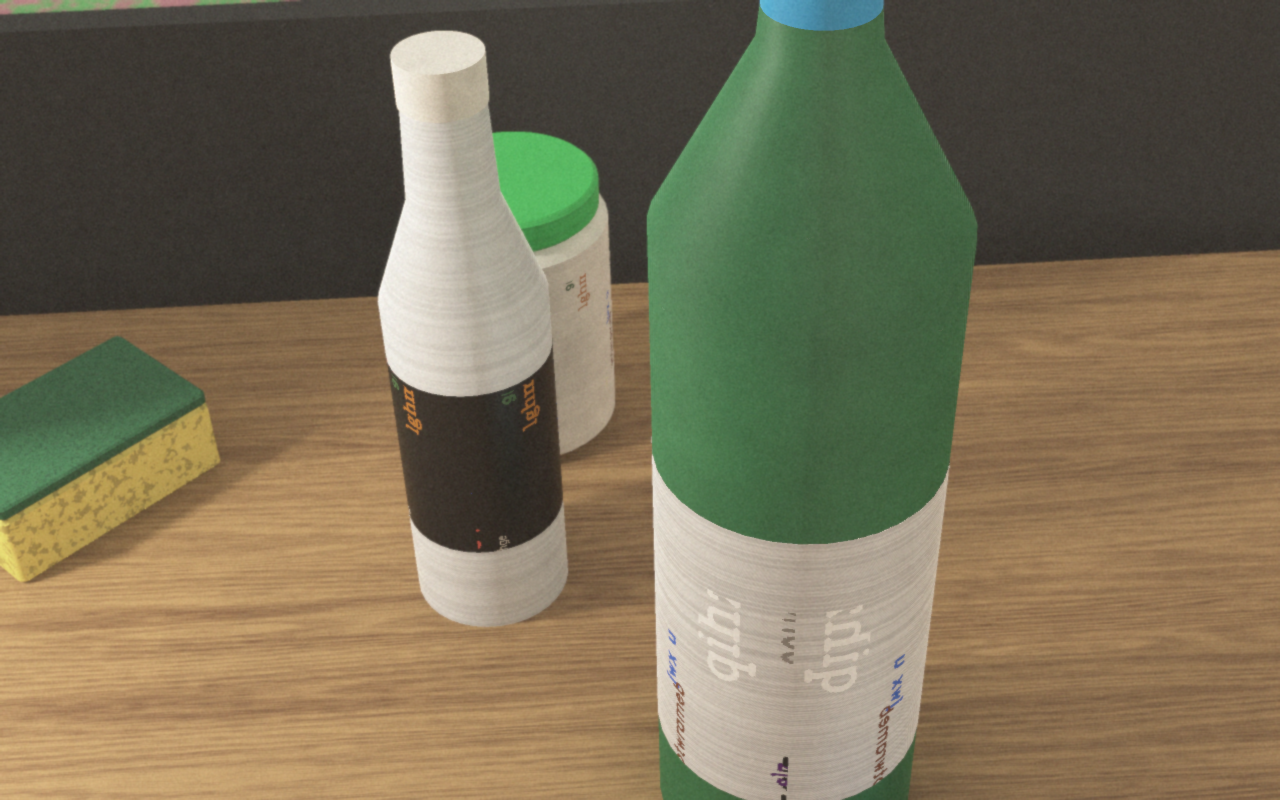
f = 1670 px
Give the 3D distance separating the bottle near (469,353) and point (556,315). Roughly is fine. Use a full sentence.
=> The distance separating the bottle near (469,353) and point (556,315) is roughly 11 cm.
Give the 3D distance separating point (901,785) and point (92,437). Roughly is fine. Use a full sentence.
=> The distance separating point (901,785) and point (92,437) is roughly 35 cm.
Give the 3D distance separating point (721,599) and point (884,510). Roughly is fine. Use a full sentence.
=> The distance separating point (721,599) and point (884,510) is roughly 6 cm.
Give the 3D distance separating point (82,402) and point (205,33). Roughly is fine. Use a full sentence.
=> The distance separating point (82,402) and point (205,33) is roughly 20 cm.
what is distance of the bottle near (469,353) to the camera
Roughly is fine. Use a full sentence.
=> The camera sees the bottle near (469,353) at a depth of 57 cm.
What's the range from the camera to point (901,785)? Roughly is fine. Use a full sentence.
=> The camera's distance to point (901,785) comes out to 56 cm.
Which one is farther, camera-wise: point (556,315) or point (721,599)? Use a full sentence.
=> Comparing how far point (556,315) and point (721,599) are from the camera, the farther is point (556,315).
